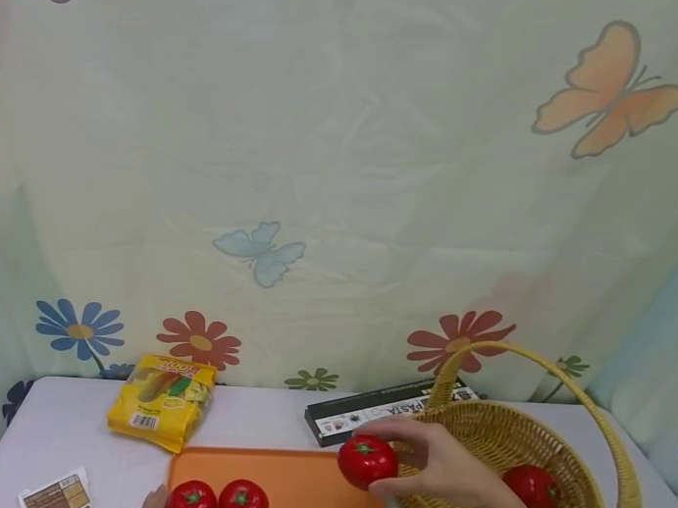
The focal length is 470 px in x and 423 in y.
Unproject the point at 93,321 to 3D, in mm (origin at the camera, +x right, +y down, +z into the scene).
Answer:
(-398, 123, 695)

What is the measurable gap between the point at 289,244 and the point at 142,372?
37.3 centimetres

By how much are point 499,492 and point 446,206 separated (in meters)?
0.358

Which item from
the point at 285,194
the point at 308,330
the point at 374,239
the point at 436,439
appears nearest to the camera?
the point at 436,439

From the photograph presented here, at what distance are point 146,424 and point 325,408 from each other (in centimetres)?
28.6

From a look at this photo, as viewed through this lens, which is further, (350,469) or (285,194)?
(285,194)

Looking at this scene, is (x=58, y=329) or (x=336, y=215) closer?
(x=336, y=215)

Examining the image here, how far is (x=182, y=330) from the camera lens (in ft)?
2.498

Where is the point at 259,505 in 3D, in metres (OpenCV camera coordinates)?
(-0.100, 0.365, 0.585)

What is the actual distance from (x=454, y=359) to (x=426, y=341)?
0.129m

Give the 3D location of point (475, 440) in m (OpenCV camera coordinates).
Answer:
(0.211, 0.329, 0.798)

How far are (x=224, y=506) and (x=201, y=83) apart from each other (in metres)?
0.574

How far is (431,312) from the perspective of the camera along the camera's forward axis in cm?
77.0

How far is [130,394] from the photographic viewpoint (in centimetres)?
68.8

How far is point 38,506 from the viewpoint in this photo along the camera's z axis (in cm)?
54.9

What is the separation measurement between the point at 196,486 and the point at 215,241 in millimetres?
375

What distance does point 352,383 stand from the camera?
84.2cm

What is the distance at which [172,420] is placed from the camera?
664 mm

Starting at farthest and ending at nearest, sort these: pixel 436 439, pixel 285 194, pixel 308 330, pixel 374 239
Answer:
pixel 308 330
pixel 374 239
pixel 285 194
pixel 436 439

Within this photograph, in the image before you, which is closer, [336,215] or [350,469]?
[350,469]

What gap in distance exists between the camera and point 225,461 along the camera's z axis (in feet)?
2.205

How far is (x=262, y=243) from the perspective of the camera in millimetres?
630

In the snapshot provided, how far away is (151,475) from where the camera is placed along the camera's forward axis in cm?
62.5
